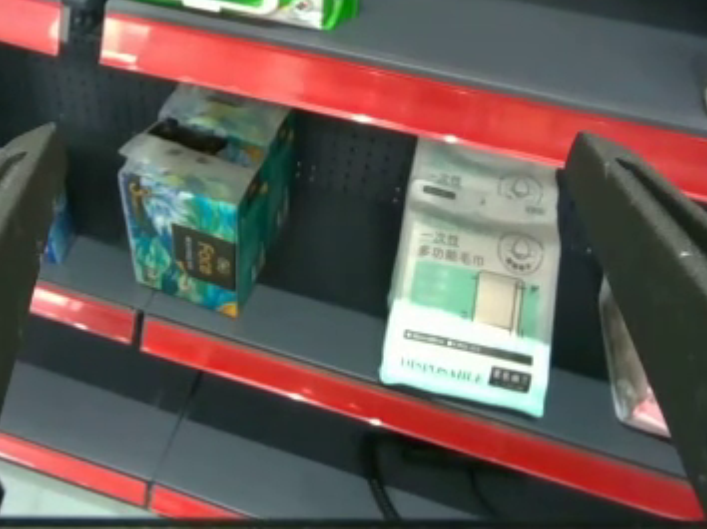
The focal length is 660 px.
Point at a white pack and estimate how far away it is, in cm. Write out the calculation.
Location: (478, 260)
Endpoints: (395, 263), (557, 290)
Size in pixels = sqrt((557 - 395)^2 + (290 - 263)^2) = 164 px
Real size ≈ 17.2 cm
Distance = focal length * real size / size in pixels = 660 * 17.2 / 164 = 69.2 cm
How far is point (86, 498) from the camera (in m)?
0.995
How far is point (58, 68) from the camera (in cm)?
88.0
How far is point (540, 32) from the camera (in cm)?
49.8
